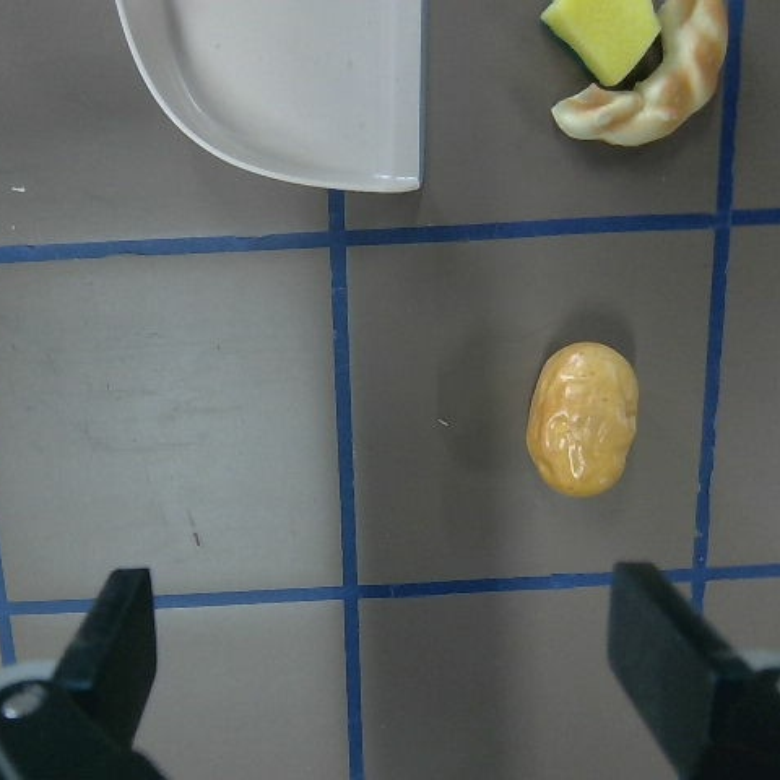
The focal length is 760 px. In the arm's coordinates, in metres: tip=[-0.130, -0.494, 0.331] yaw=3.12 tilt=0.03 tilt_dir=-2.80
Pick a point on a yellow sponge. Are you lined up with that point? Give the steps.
Yellow sponge: at (611, 33)
Going straight down, the gripper lands at: (341, 347)
Gap right in the picture ≈ 0.152 m
Gap up in the picture ≈ 0.178 m
Picture right, in the arm's axes = (cos(yaw), sin(yaw)) = (cos(3.12), sin(3.12)) = (-1.000, 0.022)
Picture up, in the arm's axes = (-sin(yaw), cos(yaw)) = (-0.022, -1.000)
Move = gap right × picture right + gap up × picture up = 0.152 × (-1.000, 0.022) + 0.178 × (-0.022, -1.000) = (-0.156, -0.175) m
Goal = tip + move = (-0.130, -0.494) + (-0.156, -0.175) = (-0.286, -0.669) m
Length of the move = √((-0.156)² + (-0.175)²) = 0.234 m
Lined up (within 0.02 m)? 0.234 ≥ 0.02, so no
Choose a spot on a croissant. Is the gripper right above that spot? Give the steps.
Croissant: at (632, 117)
Going straight down, the gripper lands at: (341, 347)
Gap right in the picture ≈ 0.168 m
Gap up in the picture ≈ 0.134 m
Picture right, in the arm's axes = (cos(yaw), sin(yaw)) = (cos(3.12), sin(3.12)) = (-1.000, 0.022)
Picture up, in the arm's axes = (-sin(yaw), cos(yaw)) = (-0.022, -1.000)
Move = gap right × picture right + gap up × picture up = 0.168 × (-1.000, 0.022) + 0.134 × (-0.022, -1.000) = (-0.171, -0.130) m
Goal = tip + move = (-0.130, -0.494) + (-0.171, -0.130) = (-0.301, -0.624) m
Length of the move = √((-0.171)² + (-0.130)²) = 0.215 m
Lined up (within 0.02 m)? 0.215 ≥ 0.02, so no
